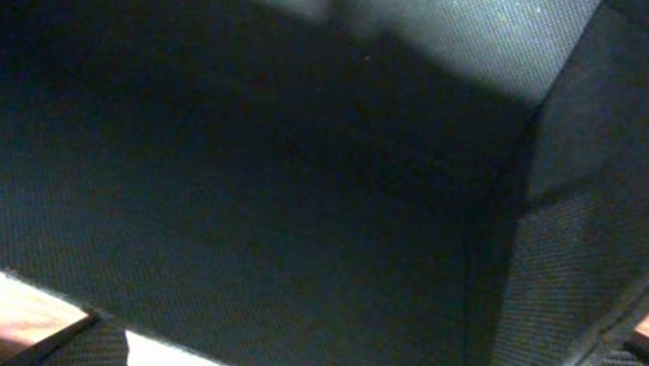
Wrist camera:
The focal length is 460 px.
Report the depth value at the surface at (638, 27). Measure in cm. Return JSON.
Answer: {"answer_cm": 8.0}
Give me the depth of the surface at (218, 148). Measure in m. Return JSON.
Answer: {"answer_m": 0.134}
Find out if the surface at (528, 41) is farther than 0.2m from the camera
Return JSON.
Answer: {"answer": false}
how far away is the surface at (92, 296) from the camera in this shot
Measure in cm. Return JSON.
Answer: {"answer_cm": 8.7}
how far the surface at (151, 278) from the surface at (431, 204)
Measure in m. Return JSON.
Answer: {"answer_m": 0.083}
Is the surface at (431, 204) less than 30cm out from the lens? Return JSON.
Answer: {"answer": true}
